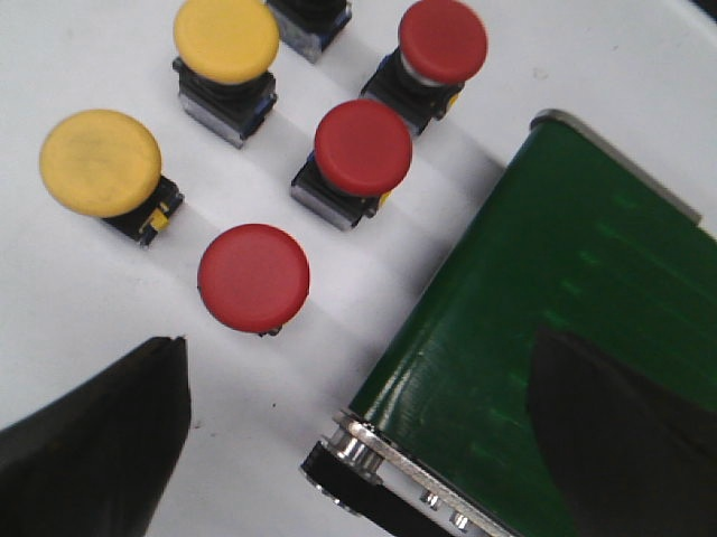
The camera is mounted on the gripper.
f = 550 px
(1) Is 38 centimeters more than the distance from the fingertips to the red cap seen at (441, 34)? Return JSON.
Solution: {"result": true}
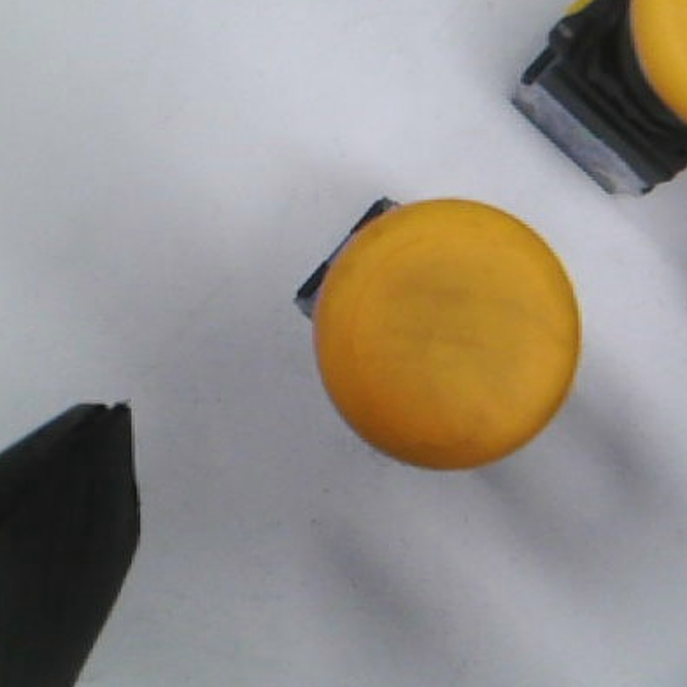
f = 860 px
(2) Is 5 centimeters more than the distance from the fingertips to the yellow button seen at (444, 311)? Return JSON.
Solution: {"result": true}
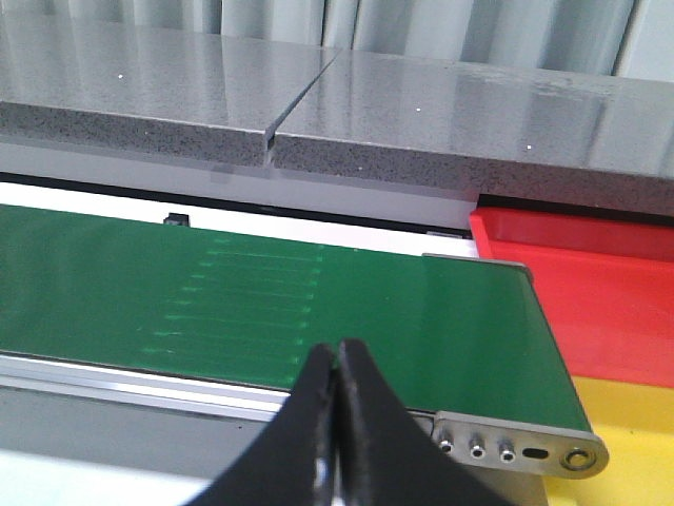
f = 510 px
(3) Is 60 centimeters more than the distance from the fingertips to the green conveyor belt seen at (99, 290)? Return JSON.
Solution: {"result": true}
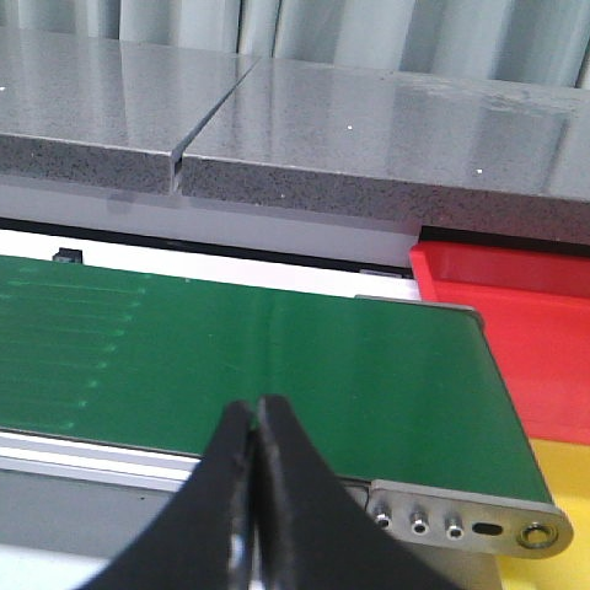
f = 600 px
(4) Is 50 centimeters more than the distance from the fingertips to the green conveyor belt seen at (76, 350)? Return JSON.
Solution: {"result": true}
